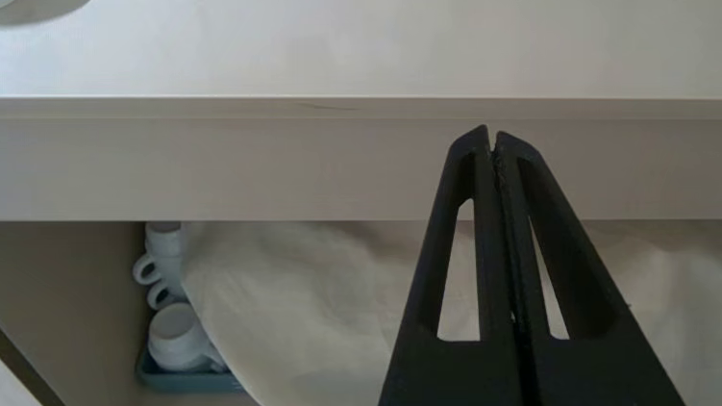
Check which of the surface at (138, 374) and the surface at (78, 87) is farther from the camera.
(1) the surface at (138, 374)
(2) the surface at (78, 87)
1

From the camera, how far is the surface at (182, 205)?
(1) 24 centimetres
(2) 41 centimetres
2

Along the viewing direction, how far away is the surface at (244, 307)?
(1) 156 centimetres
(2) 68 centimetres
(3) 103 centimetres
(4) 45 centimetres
2

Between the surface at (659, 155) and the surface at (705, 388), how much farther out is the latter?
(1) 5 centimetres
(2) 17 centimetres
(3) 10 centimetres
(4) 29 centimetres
4

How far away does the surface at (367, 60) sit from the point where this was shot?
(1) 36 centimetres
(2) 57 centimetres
1

